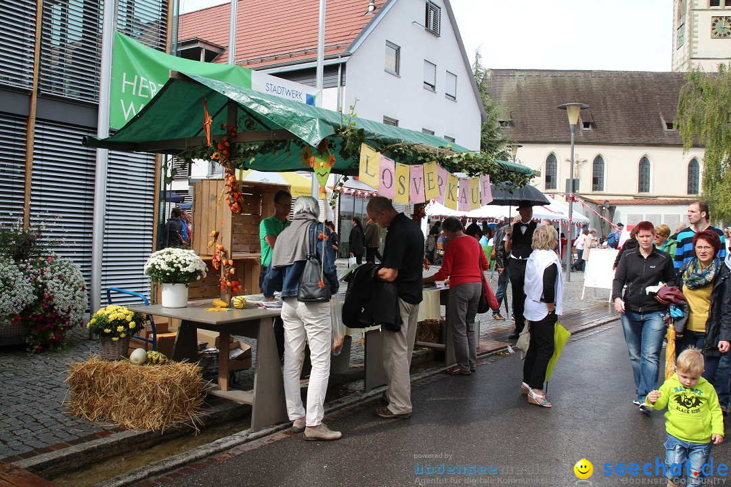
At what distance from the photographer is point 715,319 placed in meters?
5.58

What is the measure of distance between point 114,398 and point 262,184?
20.0 feet

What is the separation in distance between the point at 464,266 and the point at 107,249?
5.38 m

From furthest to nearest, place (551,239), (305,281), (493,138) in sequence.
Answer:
(493,138) > (551,239) > (305,281)

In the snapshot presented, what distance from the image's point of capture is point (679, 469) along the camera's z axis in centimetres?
408

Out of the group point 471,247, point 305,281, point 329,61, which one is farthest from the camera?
point 329,61

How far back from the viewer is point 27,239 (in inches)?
307

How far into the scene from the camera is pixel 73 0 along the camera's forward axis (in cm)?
900

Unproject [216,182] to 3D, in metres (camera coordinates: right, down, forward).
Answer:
(-2.42, -0.98, 10.23)

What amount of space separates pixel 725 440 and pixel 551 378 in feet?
7.75

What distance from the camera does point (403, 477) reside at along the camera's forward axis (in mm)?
4422

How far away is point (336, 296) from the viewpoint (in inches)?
213

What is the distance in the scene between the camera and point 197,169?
2197 cm

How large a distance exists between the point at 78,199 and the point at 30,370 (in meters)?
3.16

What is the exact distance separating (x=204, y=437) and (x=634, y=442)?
11.8ft

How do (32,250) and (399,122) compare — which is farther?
(399,122)

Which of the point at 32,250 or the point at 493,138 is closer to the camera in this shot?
the point at 32,250

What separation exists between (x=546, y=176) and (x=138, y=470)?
5159 cm

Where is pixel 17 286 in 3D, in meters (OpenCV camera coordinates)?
(-3.93, 0.49, 7.14)

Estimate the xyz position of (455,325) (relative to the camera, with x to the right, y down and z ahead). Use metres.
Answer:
(1.06, 0.96, 7.42)

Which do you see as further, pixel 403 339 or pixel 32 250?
pixel 32 250

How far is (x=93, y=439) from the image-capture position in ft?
15.5

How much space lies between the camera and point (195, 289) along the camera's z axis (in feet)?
32.2
